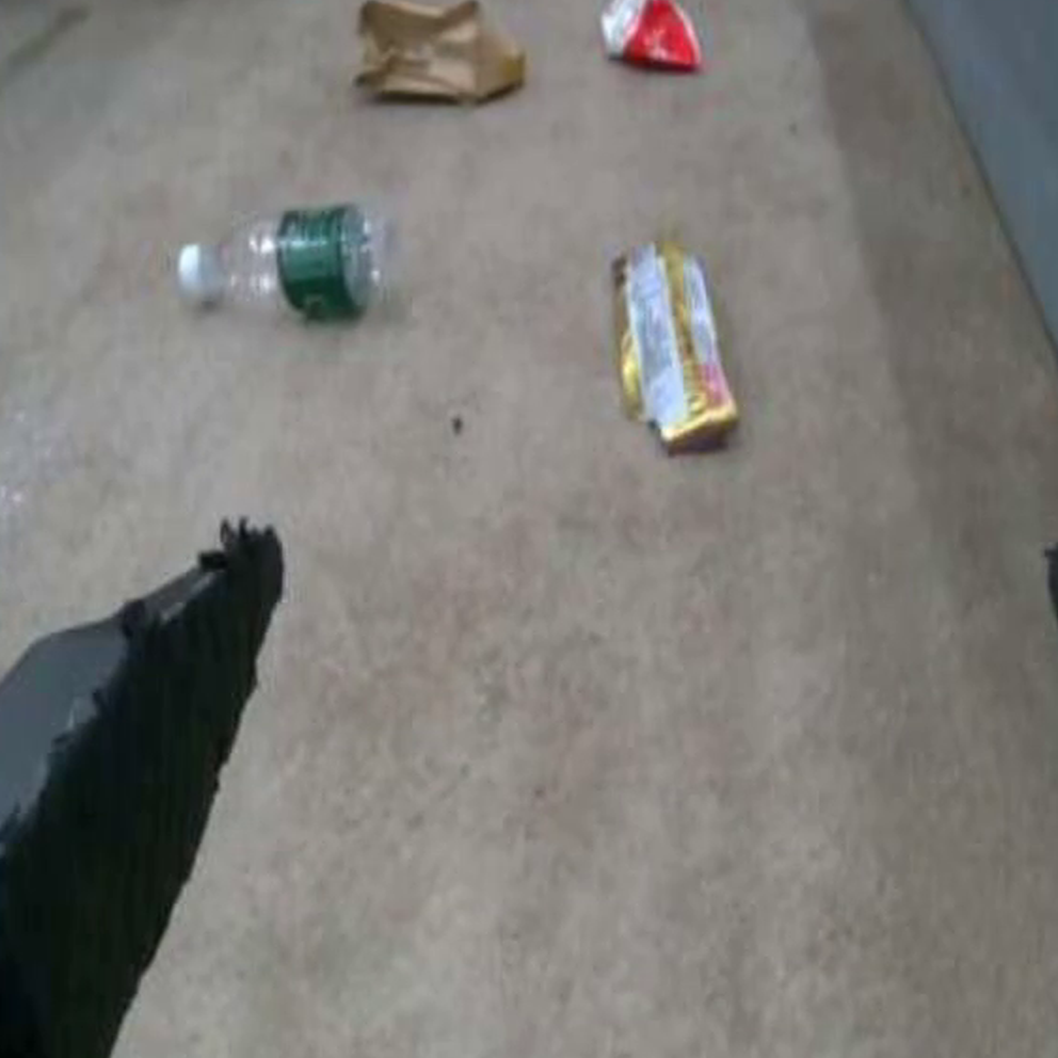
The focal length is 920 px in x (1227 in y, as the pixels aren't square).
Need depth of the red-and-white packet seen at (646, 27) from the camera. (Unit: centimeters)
101.3 centimeters
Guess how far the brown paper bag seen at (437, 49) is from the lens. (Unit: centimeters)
96.5 centimeters
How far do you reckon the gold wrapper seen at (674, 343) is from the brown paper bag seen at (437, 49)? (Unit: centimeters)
48.3 centimeters
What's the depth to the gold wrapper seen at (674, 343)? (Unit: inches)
25.6 inches
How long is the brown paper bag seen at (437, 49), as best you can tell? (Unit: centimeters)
17.0 centimeters
